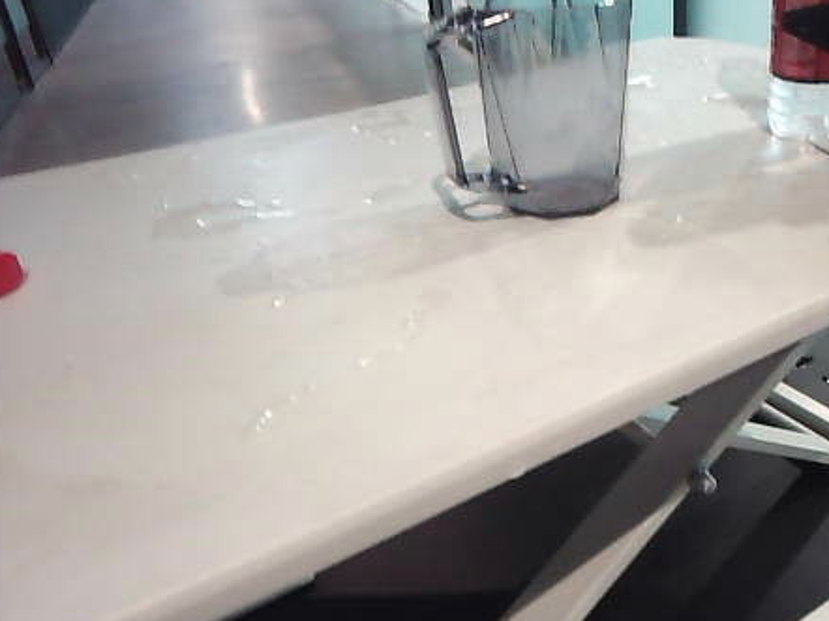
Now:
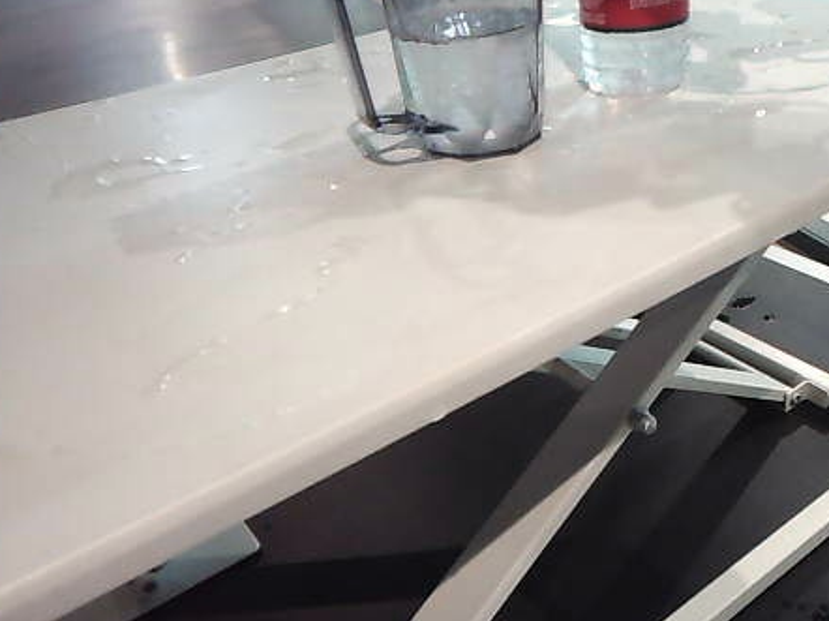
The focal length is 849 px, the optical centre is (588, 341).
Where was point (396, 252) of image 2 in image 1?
[479, 308]
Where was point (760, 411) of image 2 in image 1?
[816, 475]
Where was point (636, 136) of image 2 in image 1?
[711, 202]
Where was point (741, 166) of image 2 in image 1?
[816, 238]
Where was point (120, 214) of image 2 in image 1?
[219, 257]
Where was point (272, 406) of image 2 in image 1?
[362, 455]
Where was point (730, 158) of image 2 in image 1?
[805, 229]
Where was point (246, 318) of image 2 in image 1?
[337, 365]
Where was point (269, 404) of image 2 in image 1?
[359, 453]
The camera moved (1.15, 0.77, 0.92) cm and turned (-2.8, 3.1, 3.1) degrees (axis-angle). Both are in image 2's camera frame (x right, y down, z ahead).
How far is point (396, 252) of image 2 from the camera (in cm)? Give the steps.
In image 1: (479, 308)
Lens distortion: small
Without the rotation = (479, 308) rotated by (2.8, -3.1, -3.1) degrees = (429, 273)
Shift in x = 429 - 396 = 33 px
Pixels from centre = 429 - 588 = -159 px
Depth = (focal length * move right - pixels from centre * move ahead) / shift = (849 * 1.15 - (-159) * 0.92) / 33 = (976.35 - (-146.28)) / 33 = 1122.63 / 33 = 34.0 cm
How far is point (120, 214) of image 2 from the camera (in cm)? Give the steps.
In image 1: (219, 257)
Lens distortion: small
Without the rotation = (219, 257) rotated by (2.8, -3.1, -3.1) degrees = (155, 234)
Shift in x = 155 - 120 = 35 px
Pixels from centre = 155 - 588 = -433 px
Depth = (focal length * move right - pixels from centre * move ahead) / shift = (849 * 1.15 - (-433) * 0.92) / 35 = (976.35 - (-398.36)) / 35 = 1374.71 / 35 = 39.3 cm
